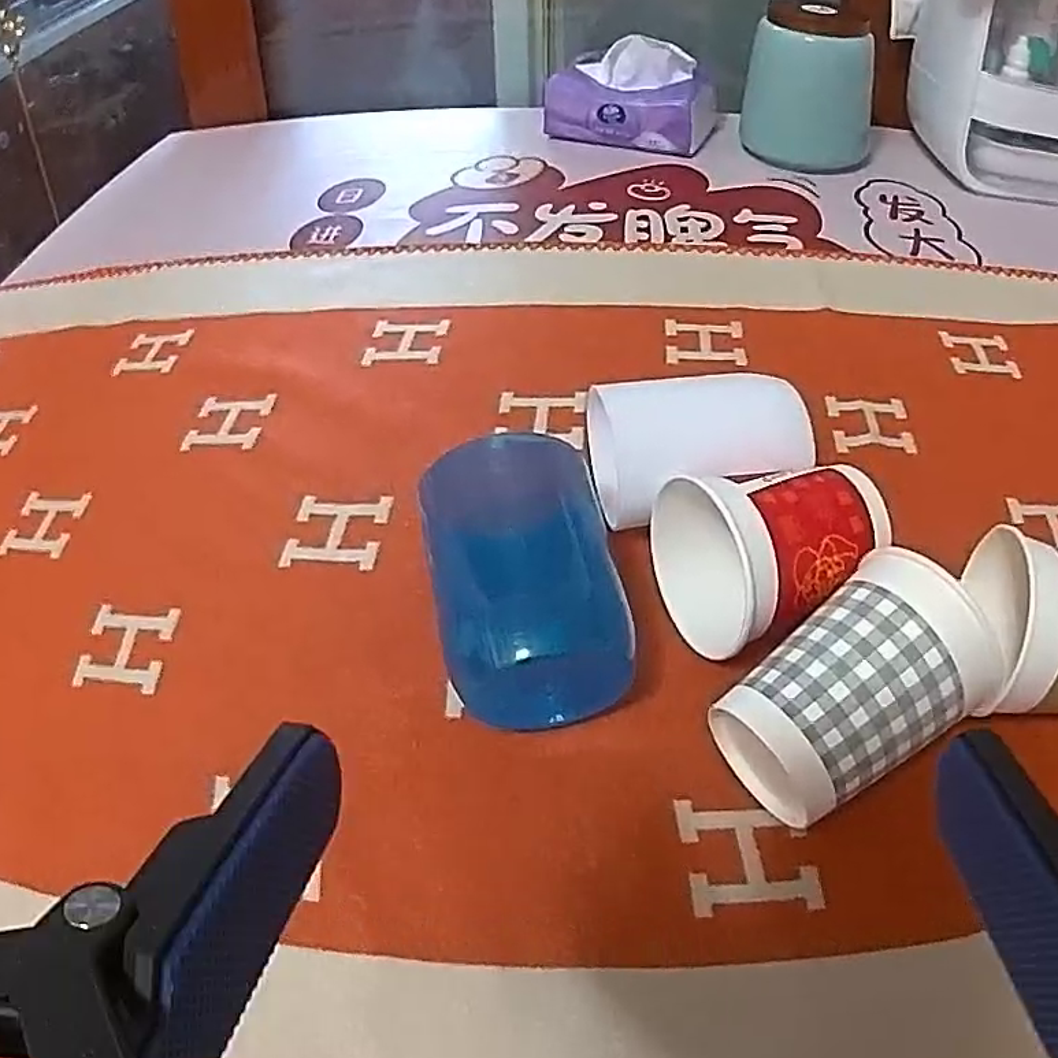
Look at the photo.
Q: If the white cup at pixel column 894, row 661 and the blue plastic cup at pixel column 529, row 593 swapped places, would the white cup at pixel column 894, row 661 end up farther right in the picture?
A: No.
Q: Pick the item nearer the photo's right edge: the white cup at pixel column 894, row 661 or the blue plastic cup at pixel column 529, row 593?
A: The white cup.
